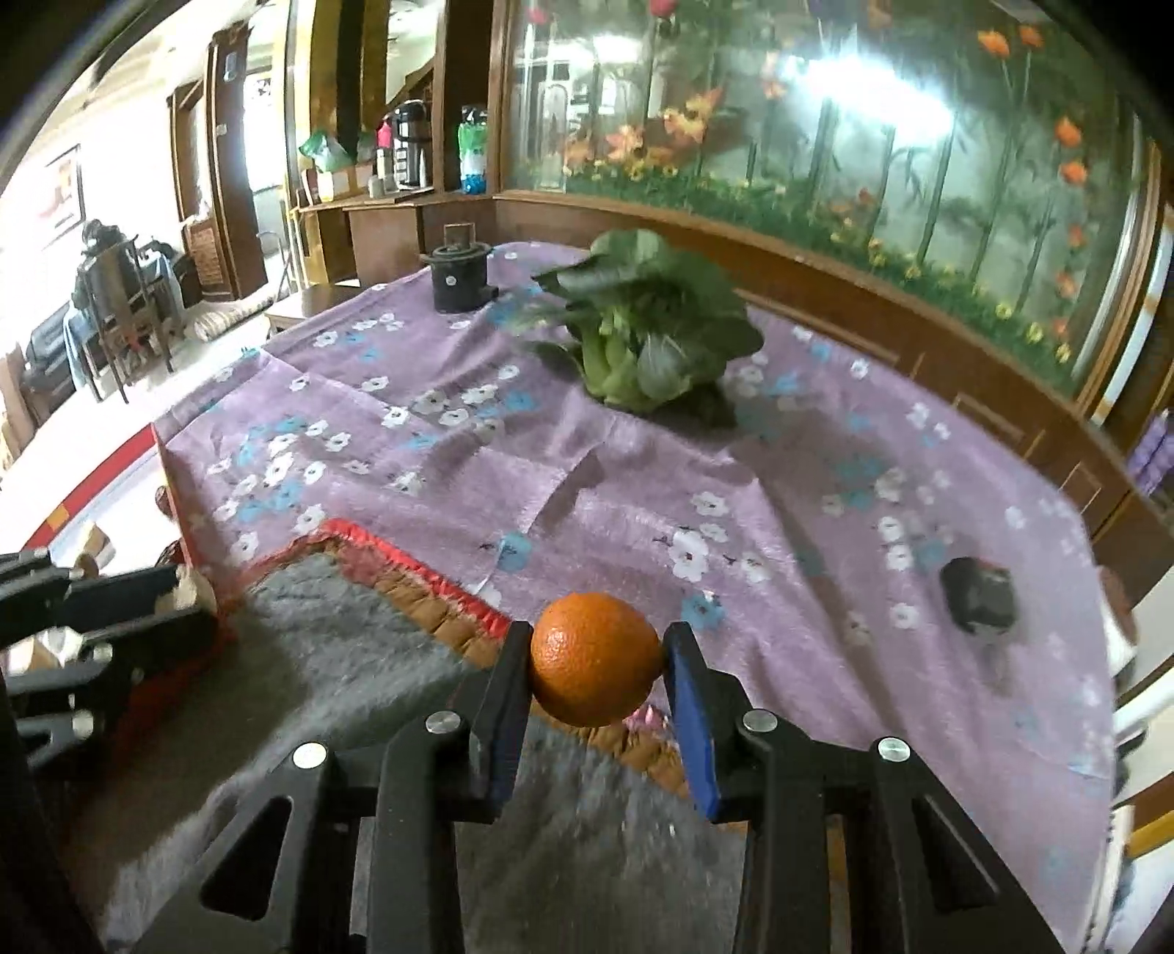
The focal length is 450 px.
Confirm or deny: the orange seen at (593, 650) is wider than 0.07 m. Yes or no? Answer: no
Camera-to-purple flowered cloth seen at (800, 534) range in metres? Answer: around 0.240 m
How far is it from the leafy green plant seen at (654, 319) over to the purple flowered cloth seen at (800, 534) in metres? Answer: around 0.151 m
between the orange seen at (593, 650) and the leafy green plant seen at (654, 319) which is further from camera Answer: the leafy green plant
